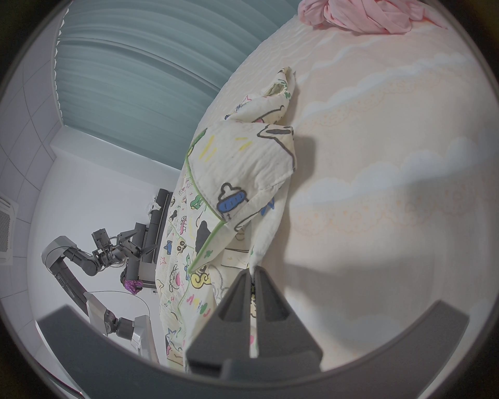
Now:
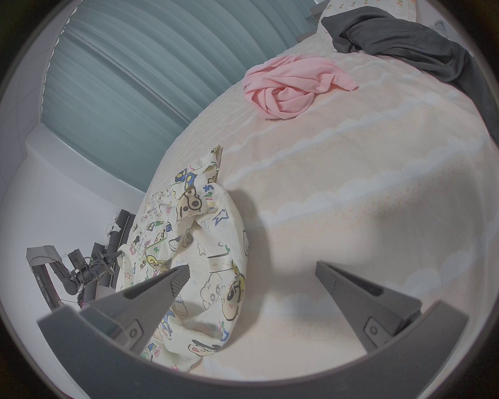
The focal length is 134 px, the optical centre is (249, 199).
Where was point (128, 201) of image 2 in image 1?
[166, 180]
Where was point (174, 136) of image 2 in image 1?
[205, 108]
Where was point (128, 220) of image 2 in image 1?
[167, 198]
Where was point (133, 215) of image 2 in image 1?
[172, 192]
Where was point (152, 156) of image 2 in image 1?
[185, 132]
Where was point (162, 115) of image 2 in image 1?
[190, 87]
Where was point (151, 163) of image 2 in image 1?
[185, 140]
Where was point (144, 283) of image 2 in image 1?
on the gripper
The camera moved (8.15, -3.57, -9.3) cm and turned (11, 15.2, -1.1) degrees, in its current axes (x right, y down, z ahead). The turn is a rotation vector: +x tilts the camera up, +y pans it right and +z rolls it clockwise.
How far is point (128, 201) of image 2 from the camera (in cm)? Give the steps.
In image 1: (166, 180)
Lens distortion: too large to triangulate
Depth ≈ 177.3 cm
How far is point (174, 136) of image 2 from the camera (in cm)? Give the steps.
In image 1: (205, 108)
Lens distortion: too large to triangulate
Depth ≈ 133.8 cm
